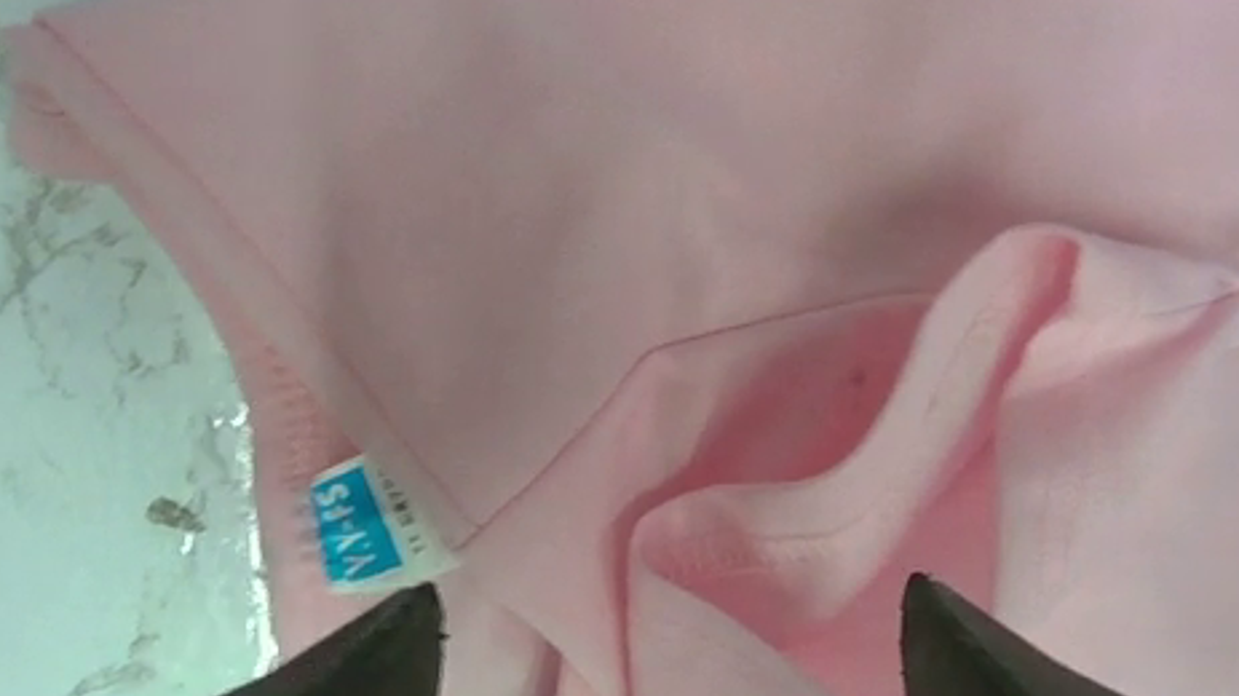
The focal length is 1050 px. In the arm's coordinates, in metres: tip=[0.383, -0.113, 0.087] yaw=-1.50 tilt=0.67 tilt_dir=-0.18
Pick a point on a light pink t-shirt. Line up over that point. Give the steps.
Light pink t-shirt: at (648, 266)
Spot straight below the gripper: (604, 489)
Gap right in the image ≈ 0.010 m
Gap up in the image ≈ 0.044 m
Image right, in the arm's axes = (cos(yaw), sin(yaw)) = (cos(-1.50), sin(-1.50)) = (0.071, -0.997)
Image up, in the arm's axes = (-sin(yaw), cos(yaw)) = (0.997, 0.071)
Move = gap right × image right + gap up × image up = 0.010 × (0.071, -0.997) + 0.044 × (0.997, 0.071) = (0.045, -0.007) m
Goal = tip + move = (0.383, -0.113) + (0.045, -0.007) = (0.428, -0.120) m
Length of the move = √(0.045² + (-0.007)²) = 0.046 m
Lined up to begin with (within 0.02 m)? 0.046 ≥ 0.02, so no
